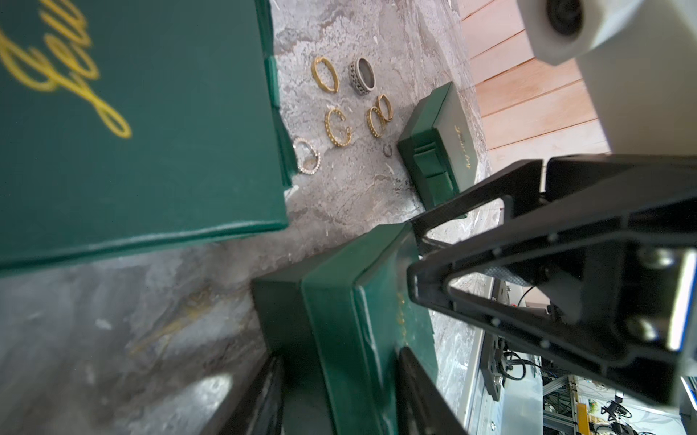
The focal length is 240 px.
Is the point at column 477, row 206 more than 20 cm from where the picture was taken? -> No
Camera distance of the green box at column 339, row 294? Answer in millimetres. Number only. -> 72
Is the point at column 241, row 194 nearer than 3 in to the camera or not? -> Yes
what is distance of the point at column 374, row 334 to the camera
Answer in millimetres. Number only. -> 72
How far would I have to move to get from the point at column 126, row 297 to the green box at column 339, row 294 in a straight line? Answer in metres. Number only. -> 0.060
